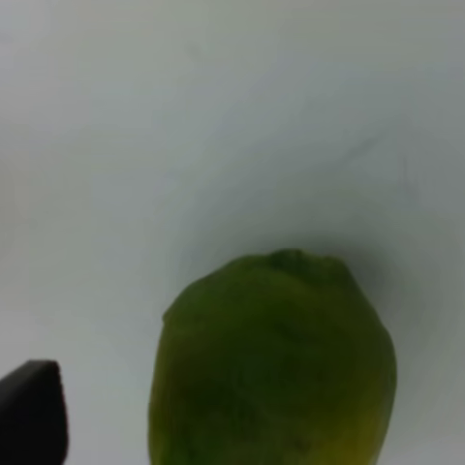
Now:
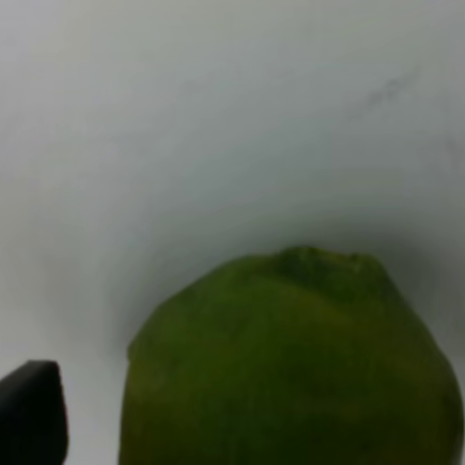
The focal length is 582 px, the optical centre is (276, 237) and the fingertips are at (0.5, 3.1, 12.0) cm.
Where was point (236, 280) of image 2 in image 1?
[239, 272]
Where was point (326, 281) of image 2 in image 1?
[305, 272]
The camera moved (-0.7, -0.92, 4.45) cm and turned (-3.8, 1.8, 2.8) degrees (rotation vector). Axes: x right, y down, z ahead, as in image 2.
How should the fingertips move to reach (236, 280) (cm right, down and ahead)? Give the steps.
In image 1: (239, 272)
Lens distortion: small
With the camera's turn undone = (239, 272) rotated by (3.8, -1.8, -2.8) degrees = (222, 236)
Parallax in y = 236 - 280 = -44 px
Pixels from centre = 236 - 237 = -1 px
Depth = (focal length × move down - pixels from centre × move ahead) / parallax = (582 × (-0.92) - (-1) × 4.45) / (-44) = (-535.44 - (-4.45)) / (-44) = -530.99 / (-44) = 12.1 cm
Right of the camera = (x - centre x) × depth / focal length = (236 - 276) × 12.1 / 582 = -0.8 cm
Down from the camera = (y - centre y) × depth / focal length = (280 - 237) × 12.1 / 582 = 0.9 cm
Offset = (right, down, depth) - fingertips = (-0.8, 0.9, 12.1) - (0.5, 3.1, 12.0) = (-1.3, -2.2, 0.1) cm
Between the fingers? no
